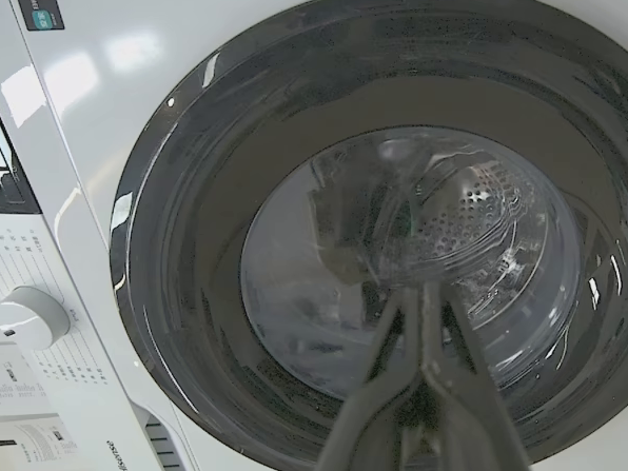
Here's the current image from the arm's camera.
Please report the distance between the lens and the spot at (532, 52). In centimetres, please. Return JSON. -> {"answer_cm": 28.9}
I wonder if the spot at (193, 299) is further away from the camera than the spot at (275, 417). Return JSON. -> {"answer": false}
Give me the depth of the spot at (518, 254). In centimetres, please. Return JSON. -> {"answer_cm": 43.7}
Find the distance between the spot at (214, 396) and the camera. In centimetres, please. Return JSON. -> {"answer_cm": 50.0}
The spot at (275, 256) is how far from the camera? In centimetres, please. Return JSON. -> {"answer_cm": 44.5}
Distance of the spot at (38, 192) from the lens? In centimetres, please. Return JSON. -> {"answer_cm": 44.1}
